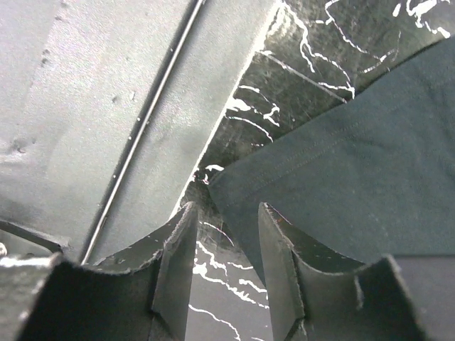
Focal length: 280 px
the black cloth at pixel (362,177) lateral position vs fingertips (millimeters):
89 right
fingertip approach offset of the black cloth (millimeters):
34
